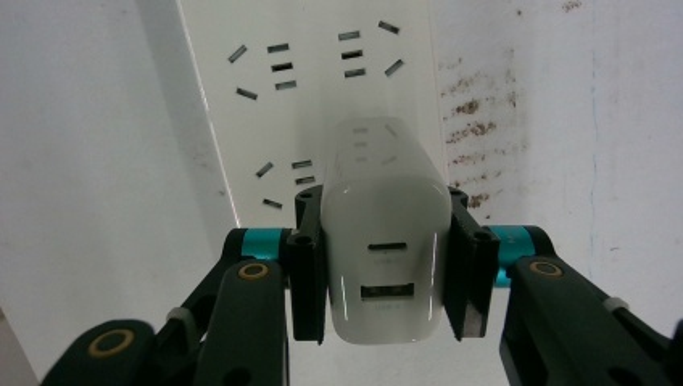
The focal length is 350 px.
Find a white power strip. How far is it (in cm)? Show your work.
Location: (306, 65)
Edges: (210, 116), (436, 92)
Span in pixels = √((436 - 210)² + (116 - 92)²) = 227 px
Physical span ≈ 8.3 cm
Depth = focal length · physical span / span in pixels = 350 · 8.3 / 227 = 12.8 cm
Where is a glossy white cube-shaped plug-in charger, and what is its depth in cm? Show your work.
Location: (385, 216)
Edges: (324, 230), (447, 230)
Span in pixels = 447 - 324 = 123 px
Physical span ≈ 2.9 cm
Depth = focal length · physical span / span in pixels = 350 · 2.9 / 123 = 8.3 cm
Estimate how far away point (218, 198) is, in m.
0.16
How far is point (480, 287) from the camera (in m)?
0.08
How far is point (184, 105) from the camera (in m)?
0.15
